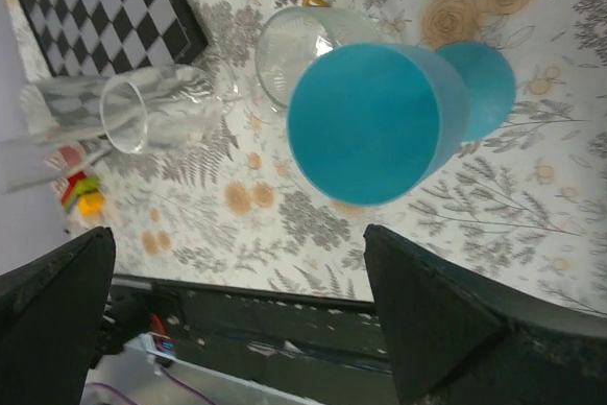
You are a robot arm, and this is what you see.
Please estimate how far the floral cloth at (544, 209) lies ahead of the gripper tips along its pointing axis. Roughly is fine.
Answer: 11 cm
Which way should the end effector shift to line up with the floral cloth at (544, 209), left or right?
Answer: right
